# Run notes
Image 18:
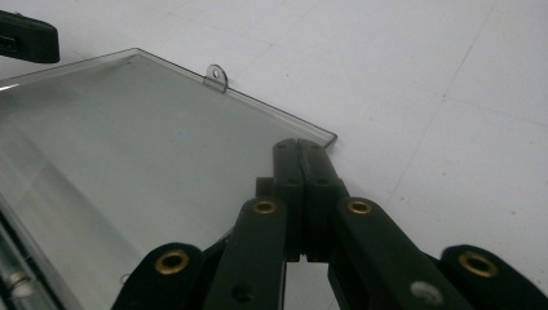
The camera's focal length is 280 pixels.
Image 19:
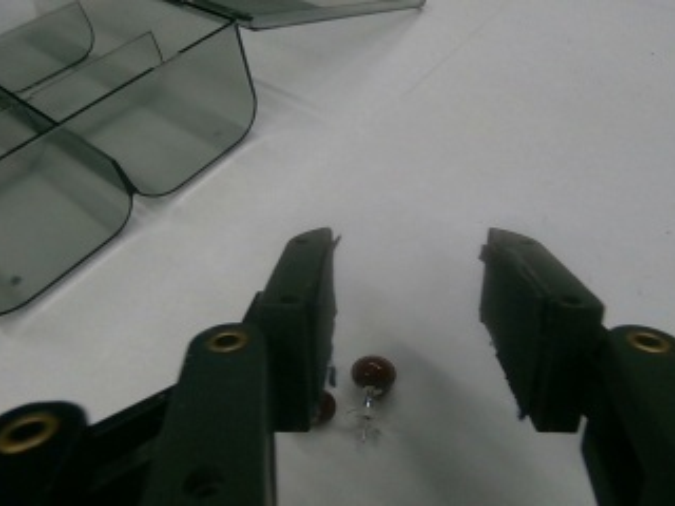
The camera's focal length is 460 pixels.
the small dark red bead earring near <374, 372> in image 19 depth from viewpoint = 4.7 in.
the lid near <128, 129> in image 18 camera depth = 6.8 in.
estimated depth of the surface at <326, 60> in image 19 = 8.8 in.
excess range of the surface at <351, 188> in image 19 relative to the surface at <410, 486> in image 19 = 2.4 in.
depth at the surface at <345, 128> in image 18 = 6.0 in.
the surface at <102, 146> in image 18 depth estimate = 6.6 in.
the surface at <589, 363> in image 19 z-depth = 2.6 in.
